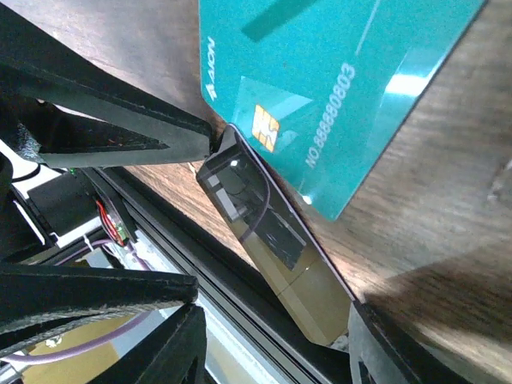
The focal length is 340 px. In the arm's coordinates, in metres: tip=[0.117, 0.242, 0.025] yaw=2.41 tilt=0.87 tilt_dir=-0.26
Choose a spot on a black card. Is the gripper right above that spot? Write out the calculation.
Black card: pixel (266, 234)
Spot straight below the gripper: (322, 282)
Gap right in the picture ≈ -0.025 m
Gap up in the picture ≈ 0.002 m
Picture right, in the arm's axes = (cos(yaw), sin(yaw)) = (cos(2.41), sin(2.41)) = (-0.744, 0.668)
Picture up, in the arm's axes = (-sin(yaw), cos(yaw)) = (-0.668, -0.744)
Move = gap right · picture right + gap up · picture up = -0.025 · (-0.744, 0.668) + 0.002 · (-0.668, -0.744) = (0.017, -0.018) m
Goal = tip + move = (0.117, 0.242) + (0.017, -0.018) = (0.134, 0.224) m
Length of the move = √(0.017² + (-0.018)²) = 0.025 m
Lined up (within 0.02 m)? 0.025 ≥ 0.02, so no
